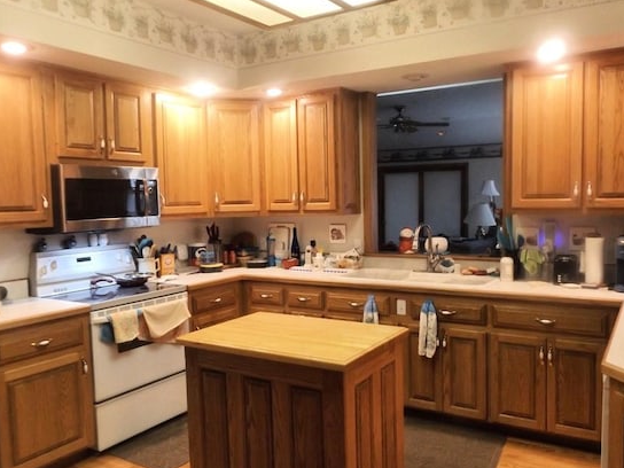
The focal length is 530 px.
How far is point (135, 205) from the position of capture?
11.8ft

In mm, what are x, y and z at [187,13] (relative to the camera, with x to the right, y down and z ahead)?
(-824, -1464, 3551)

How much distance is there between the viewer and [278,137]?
4.17 m

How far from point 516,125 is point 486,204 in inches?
169

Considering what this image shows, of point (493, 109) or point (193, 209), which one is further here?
point (493, 109)

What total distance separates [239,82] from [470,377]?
8.74ft

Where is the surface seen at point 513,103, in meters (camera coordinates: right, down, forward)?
(1.23, -0.79, 3.20)

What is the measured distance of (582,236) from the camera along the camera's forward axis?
132 inches

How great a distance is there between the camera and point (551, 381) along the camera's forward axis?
2.94 meters

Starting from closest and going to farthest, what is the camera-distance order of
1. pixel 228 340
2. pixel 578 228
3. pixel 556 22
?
pixel 228 340, pixel 556 22, pixel 578 228

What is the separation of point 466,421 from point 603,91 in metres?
2.12

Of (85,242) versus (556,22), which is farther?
(85,242)

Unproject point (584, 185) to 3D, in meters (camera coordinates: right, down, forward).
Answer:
(1.58, -0.28, 3.03)

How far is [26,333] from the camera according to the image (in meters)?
2.72

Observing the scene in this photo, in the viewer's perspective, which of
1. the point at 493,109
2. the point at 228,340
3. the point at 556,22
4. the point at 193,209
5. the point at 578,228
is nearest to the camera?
the point at 228,340

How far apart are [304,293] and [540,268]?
5.19 feet

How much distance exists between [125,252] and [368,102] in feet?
7.00

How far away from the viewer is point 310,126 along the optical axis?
4.01 meters

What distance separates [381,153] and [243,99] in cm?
549

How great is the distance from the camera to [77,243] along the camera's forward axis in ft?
11.7

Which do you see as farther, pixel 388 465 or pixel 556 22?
pixel 556 22

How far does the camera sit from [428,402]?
334 cm

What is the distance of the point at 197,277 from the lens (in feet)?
12.8
